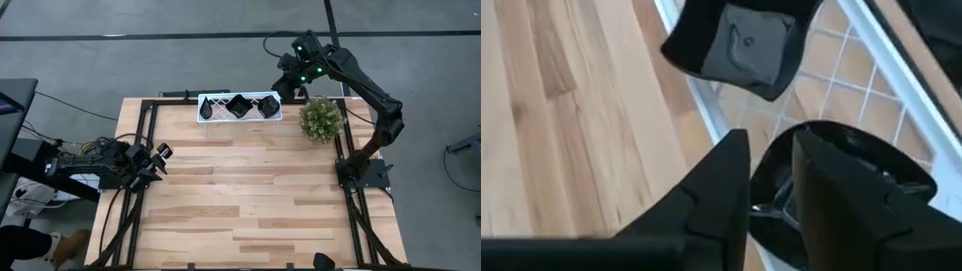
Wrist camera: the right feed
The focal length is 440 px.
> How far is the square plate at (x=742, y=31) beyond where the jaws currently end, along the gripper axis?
Approximately 217 millimetres.
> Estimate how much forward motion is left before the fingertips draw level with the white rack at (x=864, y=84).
Approximately 190 millimetres.
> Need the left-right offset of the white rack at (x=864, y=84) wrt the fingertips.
Right: 84 millimetres.
